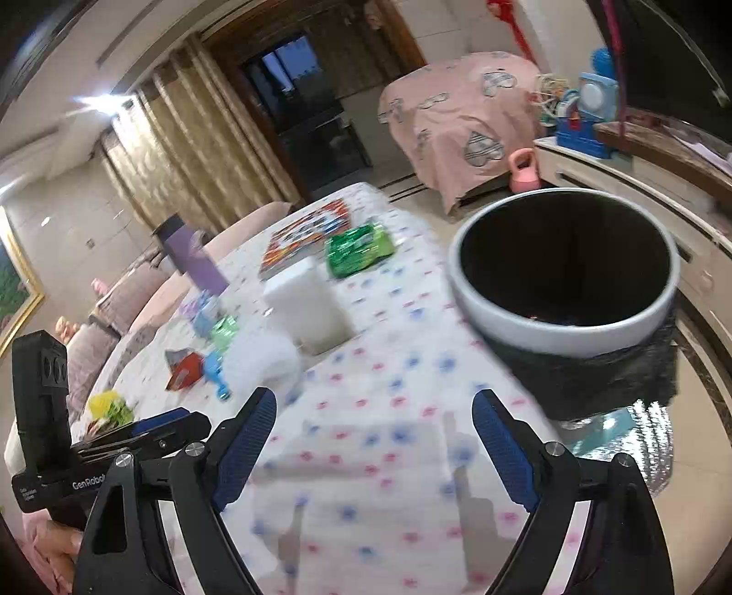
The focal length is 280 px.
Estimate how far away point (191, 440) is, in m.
0.146
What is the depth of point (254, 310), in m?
0.386
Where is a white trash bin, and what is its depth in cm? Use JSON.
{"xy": [563, 270], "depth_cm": 27.3}
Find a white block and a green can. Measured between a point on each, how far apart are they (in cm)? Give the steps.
White block: pixel (307, 302), depth ≈ 22.0 cm
Green can: pixel (359, 250), depth ≈ 31.7 cm
Offset in the image plane ≈ 7.4 cm
Depth offset = 31.7 - 22.0 = 9.7 cm
Distance = sqrt(offset in the image plane^2 + depth offset^2) = sqrt(7.4^2 + 9.7^2) = 12.2 cm
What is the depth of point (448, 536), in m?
0.105
